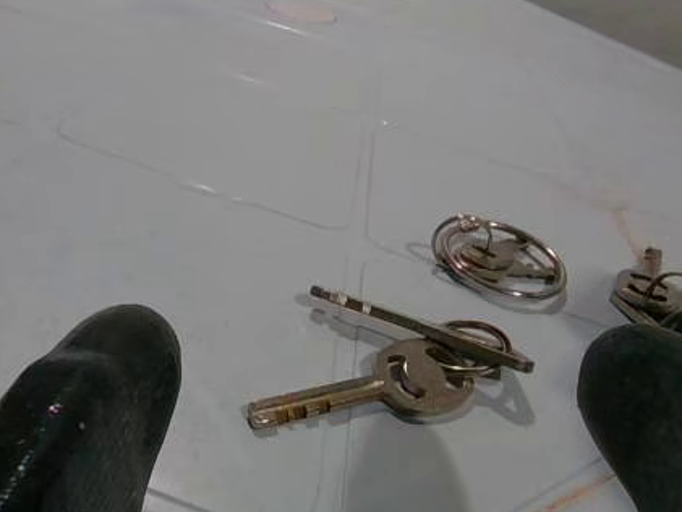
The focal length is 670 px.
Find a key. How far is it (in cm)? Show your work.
Location: (464, 344)
Endpoints: (314, 297), (532, 366)
Apparent size = sqrt((532 - 314)^2 + (366 - 297)^2) = 229 px
Real size: about 5.9 cm
Distance = focal length * real size / apparent size = 670 * 5.9 / 229 = 17.3 cm
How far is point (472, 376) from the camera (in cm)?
16.9
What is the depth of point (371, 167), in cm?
26.2
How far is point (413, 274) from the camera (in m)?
0.206
